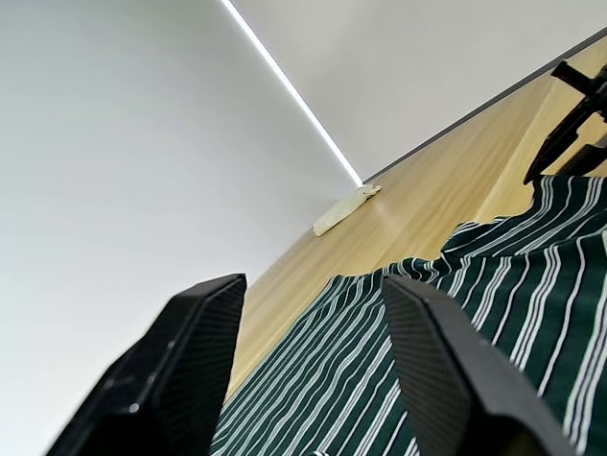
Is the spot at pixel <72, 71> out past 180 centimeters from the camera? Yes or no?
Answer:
no
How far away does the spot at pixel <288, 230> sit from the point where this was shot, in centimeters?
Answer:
93 centimeters from the camera.
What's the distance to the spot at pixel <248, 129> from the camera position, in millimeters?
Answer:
961 millimeters or so.
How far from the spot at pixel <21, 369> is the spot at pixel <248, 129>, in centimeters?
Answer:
About 80 centimeters.
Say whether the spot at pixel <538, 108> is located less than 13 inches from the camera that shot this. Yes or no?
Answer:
no
